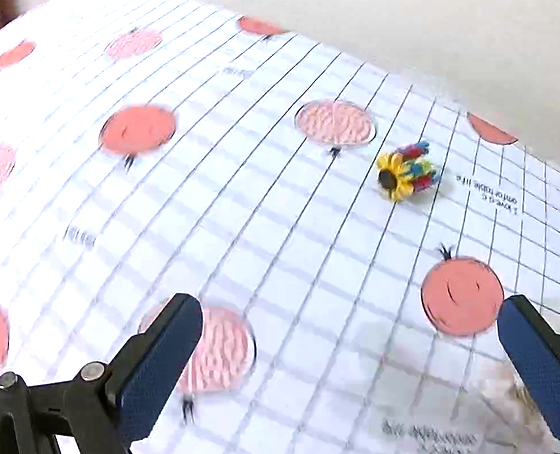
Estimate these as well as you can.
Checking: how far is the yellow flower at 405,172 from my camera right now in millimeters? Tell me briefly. The yellow flower at 405,172 sits about 229 mm away.
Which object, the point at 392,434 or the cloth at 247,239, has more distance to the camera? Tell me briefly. The cloth at 247,239 is the farther one.
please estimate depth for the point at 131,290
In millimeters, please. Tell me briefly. I'd say 208 mm.
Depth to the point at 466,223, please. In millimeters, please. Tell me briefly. Its depth is about 250 mm.
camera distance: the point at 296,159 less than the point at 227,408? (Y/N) N.
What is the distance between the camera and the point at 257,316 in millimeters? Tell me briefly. About 207 mm.
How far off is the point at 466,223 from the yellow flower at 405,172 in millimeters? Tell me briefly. Just about 74 mm.
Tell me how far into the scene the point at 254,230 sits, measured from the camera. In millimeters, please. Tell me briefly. 236 mm or so.
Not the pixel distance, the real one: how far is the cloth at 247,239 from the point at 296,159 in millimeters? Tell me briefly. Estimated: 78 mm.
